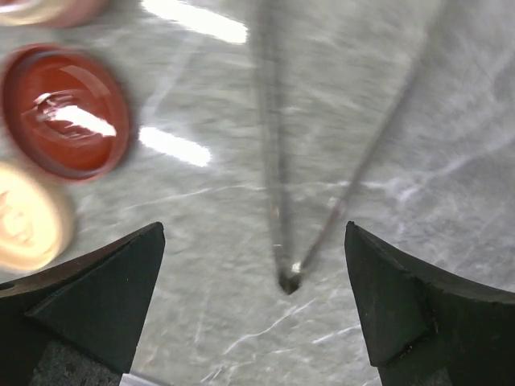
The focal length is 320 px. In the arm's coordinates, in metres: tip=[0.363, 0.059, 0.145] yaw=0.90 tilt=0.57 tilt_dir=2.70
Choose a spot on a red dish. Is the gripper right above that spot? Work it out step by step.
Red dish: at (65, 112)
Spot straight below the gripper: (280, 164)
Error right in the image ≈ -0.189 m
Error up in the image ≈ 0.044 m
Image right, in the arm's axes = (cos(yaw), sin(yaw)) = (cos(0.90), sin(0.90)) = (0.622, 0.783)
Image up, in the arm's axes = (-sin(yaw), cos(yaw)) = (-0.783, 0.622)
Move = error right × image right + error up × image up = -0.189 × (0.622, 0.783) + 0.044 × (-0.783, 0.622) = (-0.152, -0.121) m
Goal = tip + move = (0.363, 0.059) + (-0.152, -0.121) = (0.211, -0.062) m
Distance to move = √((-0.152)² + (-0.121)²) = 0.194 m
Lined up (within 0.02 m)? 0.194 ≥ 0.02, so no
